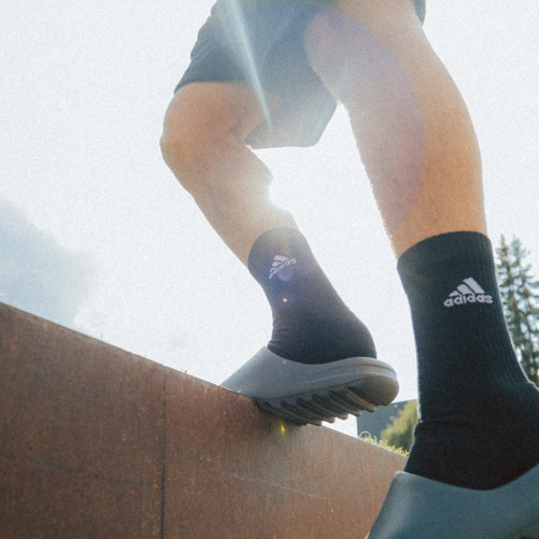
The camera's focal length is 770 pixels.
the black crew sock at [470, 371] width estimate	88 millimeters
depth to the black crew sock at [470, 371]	682 millimeters
